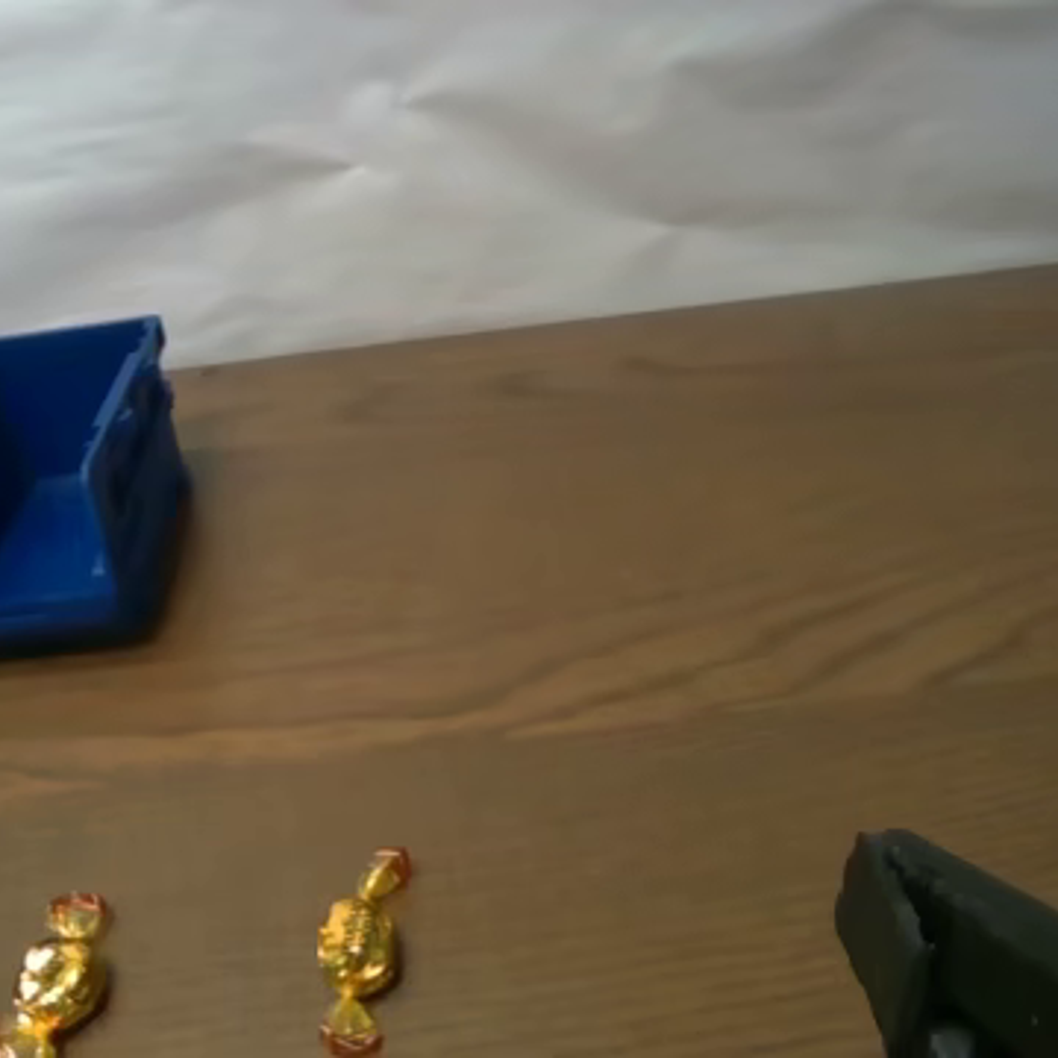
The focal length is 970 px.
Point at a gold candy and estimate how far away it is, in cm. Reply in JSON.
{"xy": [357, 950], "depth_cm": 25.6}
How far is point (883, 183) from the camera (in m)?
0.55
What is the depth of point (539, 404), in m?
0.52
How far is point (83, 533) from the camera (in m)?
0.45
